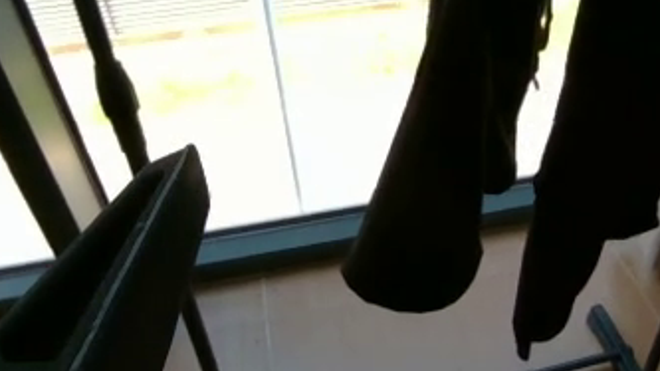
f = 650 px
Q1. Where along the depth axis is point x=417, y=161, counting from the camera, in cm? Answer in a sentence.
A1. The distance between the lens and point x=417, y=161 is 59.3 centimetres.

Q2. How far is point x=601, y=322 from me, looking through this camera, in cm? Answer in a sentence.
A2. Along the camera's viewing axis, point x=601, y=322 is 137.4 centimetres out.

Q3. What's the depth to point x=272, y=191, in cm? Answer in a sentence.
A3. Along the camera's viewing axis, point x=272, y=191 is 159.9 centimetres out.

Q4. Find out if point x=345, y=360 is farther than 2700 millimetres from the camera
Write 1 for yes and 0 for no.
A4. 0

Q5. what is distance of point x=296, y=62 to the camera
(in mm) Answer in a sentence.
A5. Looking through the camera, point x=296, y=62 is about 1387 millimetres away.

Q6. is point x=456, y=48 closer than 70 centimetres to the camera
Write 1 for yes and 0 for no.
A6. 1

